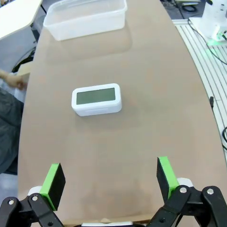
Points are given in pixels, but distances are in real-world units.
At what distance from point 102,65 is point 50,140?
30.0 centimetres

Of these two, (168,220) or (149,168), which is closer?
(168,220)

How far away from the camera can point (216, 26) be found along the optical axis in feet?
2.15

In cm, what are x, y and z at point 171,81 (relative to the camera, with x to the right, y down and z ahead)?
(18.0, -9.9, 50.9)

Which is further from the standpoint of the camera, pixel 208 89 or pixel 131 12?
pixel 131 12

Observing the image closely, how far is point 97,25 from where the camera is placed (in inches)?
23.50

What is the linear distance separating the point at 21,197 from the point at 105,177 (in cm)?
26.6

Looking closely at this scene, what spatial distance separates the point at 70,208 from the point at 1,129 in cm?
40.8

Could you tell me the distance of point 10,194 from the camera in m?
1.28

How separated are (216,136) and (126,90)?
0.984 feet

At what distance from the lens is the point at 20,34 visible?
235.0cm

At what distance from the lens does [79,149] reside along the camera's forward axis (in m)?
0.46

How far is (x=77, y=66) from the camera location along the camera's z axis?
1.904 feet

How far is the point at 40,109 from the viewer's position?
0.53 metres

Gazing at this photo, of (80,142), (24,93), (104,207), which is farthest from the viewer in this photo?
(24,93)

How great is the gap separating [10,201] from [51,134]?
1.360ft

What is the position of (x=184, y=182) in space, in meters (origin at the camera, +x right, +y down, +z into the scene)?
(0.048, 0.046, 0.103)

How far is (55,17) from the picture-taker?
0.66m

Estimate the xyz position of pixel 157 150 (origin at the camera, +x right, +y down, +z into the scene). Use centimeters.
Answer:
(11.3, 9.6, 42.9)

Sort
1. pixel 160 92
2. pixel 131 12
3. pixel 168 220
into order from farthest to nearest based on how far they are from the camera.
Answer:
pixel 131 12, pixel 160 92, pixel 168 220

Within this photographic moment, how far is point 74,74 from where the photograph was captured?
56.8 centimetres

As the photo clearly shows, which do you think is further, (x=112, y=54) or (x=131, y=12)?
(x=131, y=12)

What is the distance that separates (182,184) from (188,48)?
2.600 feet
